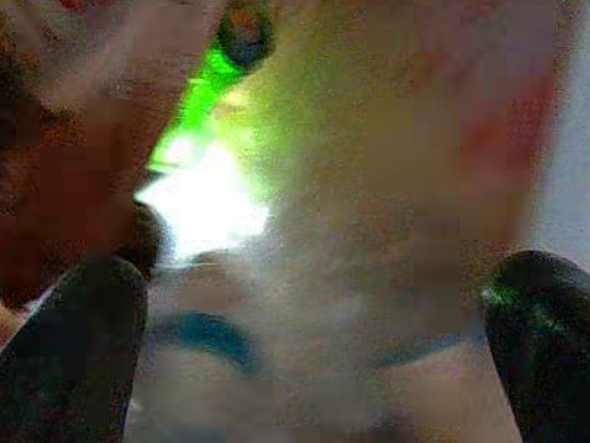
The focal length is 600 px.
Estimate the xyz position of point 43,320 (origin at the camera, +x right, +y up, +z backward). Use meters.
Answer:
(-0.032, -0.013, -0.074)

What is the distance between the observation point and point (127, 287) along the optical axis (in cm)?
8.9

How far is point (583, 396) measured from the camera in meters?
0.073

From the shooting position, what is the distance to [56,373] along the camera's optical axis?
0.066 meters

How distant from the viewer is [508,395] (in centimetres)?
9.3

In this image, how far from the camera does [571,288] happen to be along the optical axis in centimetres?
8.3

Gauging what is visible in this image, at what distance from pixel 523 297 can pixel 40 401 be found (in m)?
0.067

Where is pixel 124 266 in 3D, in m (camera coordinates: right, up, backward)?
(-0.027, -0.007, -0.092)

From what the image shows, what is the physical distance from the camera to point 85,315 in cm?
7.7

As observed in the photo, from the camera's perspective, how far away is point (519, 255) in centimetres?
9.7

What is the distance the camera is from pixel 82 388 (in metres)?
0.068

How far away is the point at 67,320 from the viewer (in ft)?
0.247

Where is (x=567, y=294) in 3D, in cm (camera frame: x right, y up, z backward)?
(3.7, -1.0, -8.2)
